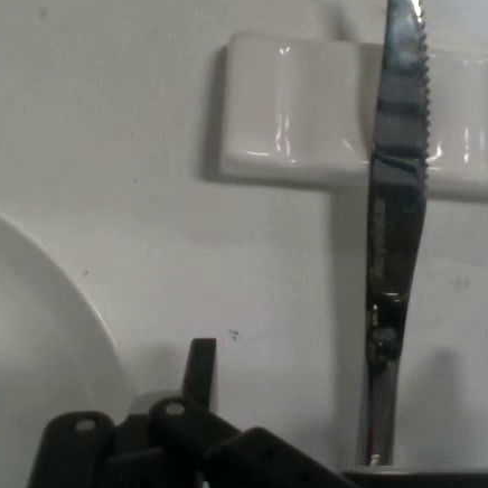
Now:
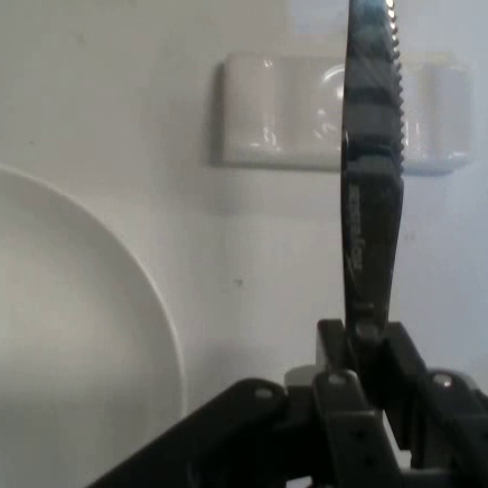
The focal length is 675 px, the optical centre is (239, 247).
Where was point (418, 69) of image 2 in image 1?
[483, 63]
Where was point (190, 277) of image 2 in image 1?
[172, 325]
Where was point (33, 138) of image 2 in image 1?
out of view
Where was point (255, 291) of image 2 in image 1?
[257, 347]
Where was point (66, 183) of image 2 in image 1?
[15, 196]
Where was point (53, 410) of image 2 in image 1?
out of view
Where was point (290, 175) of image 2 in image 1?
[308, 196]
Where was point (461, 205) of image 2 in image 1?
out of view
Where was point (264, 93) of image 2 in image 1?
[277, 87]
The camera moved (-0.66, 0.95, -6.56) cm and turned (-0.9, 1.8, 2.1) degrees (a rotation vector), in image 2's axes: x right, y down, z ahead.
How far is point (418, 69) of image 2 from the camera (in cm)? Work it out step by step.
Match in image 1: (483, 63)
Lens distortion: small
Corrected for the turn = (483, 63) rotated by (0.9, -1.8, -2.1) degrees = (453, 45)
Shift in x = 453 − 418 = 35 px
Pixels from centre = 453 − 239 = 214 px
Depth = (focal length × move right − pixels from centre × move ahead) ÷ shift = (675 × (-0.66) − 214 × (-6.56)) ÷ 35 = (-445.5 − (-1403.84)) ÷ 35 = 958.34 ÷ 35 = 27.4 cm
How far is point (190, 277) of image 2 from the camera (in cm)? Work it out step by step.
Match in image 1: (172, 325)
Lens distortion: small
Corrected for the turn = (172, 325) rotated by (0.9, -1.8, -2.1) degrees = (153, 317)
Shift in y = 317 − 277 = 40 px
Pixels from centre = 317 − 247 = 70 px
Depth = (focal length × move down − pixels from centre × move ahead) ÷ shift = (675 × 0.95 − 70 × (-6.56)) ÷ 40 = (641.25 − (-459.2)) ÷ 40 = 1100.45 ÷ 40 = 27.5 cm
